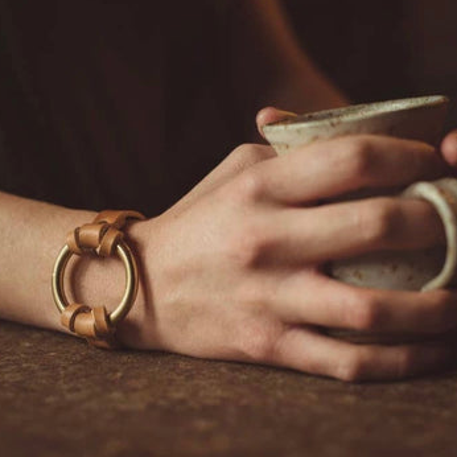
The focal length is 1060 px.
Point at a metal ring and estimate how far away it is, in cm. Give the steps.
Position in the image: (127, 278)
Edge pixels: (52, 278), (136, 283)
Apparent span = √((136 - 52)² + (283 - 278)²) = 84 px
True span ≈ 3.9 cm
Depth = focal length · true span / apparent span = 1060 · 3.9 / 84 = 49.2 cm
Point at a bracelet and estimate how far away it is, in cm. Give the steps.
Position in the image: (101, 247)
Edge pixels: (87, 341), (107, 210)
Apparent span = √((107 - 87)² + (341 - 210)²) = 133 px
True span ≈ 6.2 cm
Depth = focal length · true span / apparent span = 1060 · 6.2 / 133 = 49.4 cm
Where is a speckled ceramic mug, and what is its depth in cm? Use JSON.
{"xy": [435, 192], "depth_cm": 42.6}
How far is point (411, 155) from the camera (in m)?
0.43
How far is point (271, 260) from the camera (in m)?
0.46
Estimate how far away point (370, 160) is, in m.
0.43
